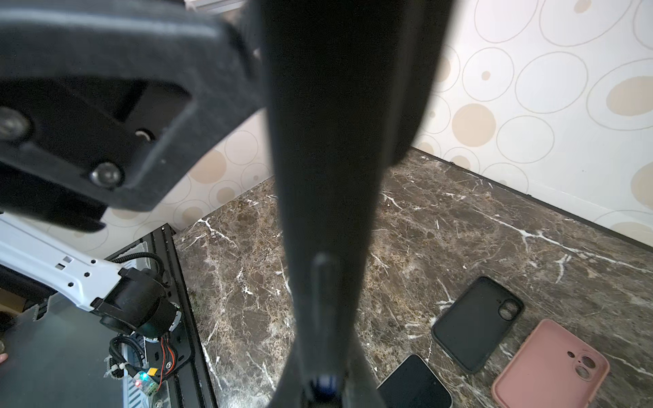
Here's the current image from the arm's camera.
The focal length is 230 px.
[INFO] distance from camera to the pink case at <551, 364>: 31.8 cm
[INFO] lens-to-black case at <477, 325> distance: 36.5 cm
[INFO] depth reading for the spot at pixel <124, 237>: 63.6 cm
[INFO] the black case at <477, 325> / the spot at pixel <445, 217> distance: 22.0 cm
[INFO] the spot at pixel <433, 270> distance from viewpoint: 44.2 cm
